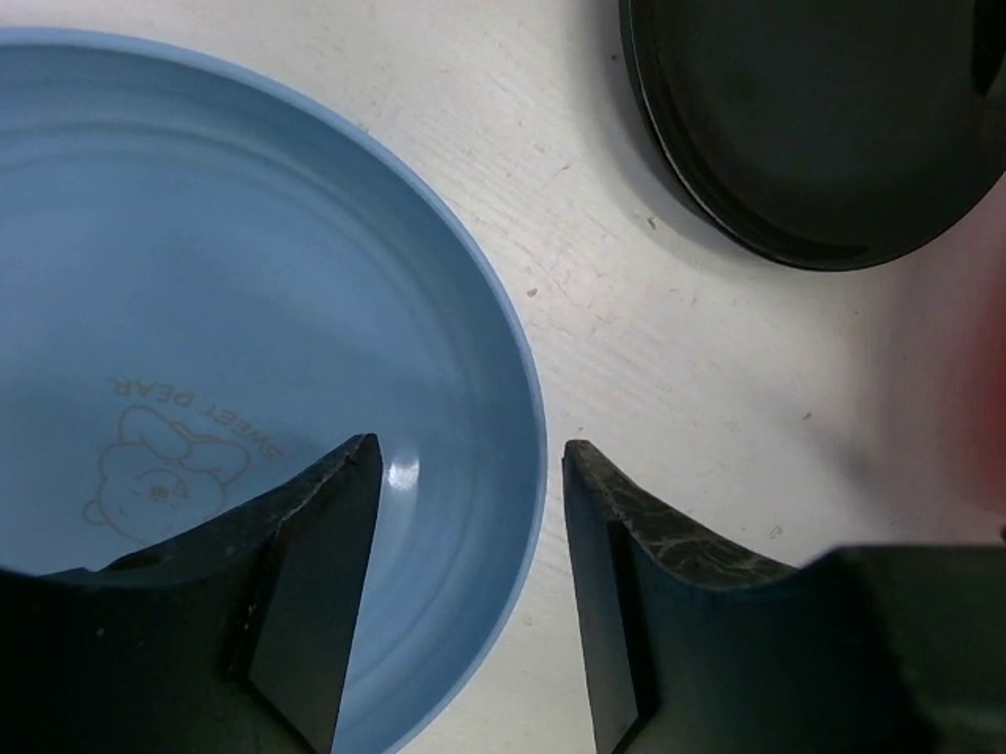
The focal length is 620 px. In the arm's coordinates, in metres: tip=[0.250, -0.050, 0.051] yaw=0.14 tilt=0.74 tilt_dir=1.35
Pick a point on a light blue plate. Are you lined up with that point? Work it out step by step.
Light blue plate: pixel (189, 283)
Going straight down, the gripper lands at: (438, 419)
Gap right in the image ≈ -0.064 m
Gap up in the image ≈ 0.040 m
Image right, in the arm's axes = (cos(yaw), sin(yaw)) = (cos(0.14), sin(0.14)) = (0.990, 0.140)
Image up, in the arm's axes = (-sin(yaw), cos(yaw)) = (-0.140, 0.990)
Move = gap right × image right + gap up × image up = -0.064 × (0.990, 0.140) + 0.040 × (-0.140, 0.990) = (-0.069, 0.031) m
Goal = tip + move = (0.250, -0.050) + (-0.069, 0.031) = (0.181, -0.019) m
Length of the move = √((-0.069)² + 0.031²) = 0.076 m
Lined up (within 0.02 m)? 0.076 ≥ 0.02, so no
